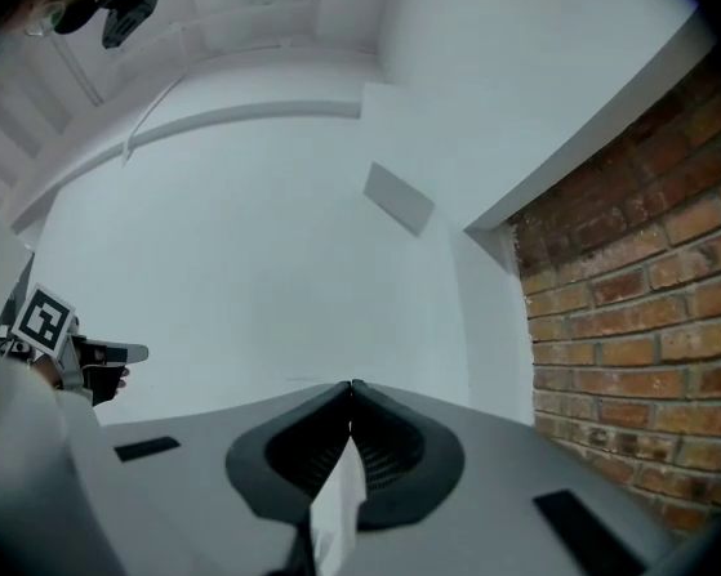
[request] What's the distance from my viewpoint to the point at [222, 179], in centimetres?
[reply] That's 55.1 cm.
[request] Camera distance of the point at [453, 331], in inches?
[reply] Roughly 16.7 in from the viewpoint.
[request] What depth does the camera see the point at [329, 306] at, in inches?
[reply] It's roughly 20.2 in from the lens.
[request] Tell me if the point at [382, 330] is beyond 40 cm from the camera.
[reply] yes
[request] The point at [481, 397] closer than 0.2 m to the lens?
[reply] no
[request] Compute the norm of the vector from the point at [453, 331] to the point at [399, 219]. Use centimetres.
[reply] Roughly 37.4 cm in a straight line.
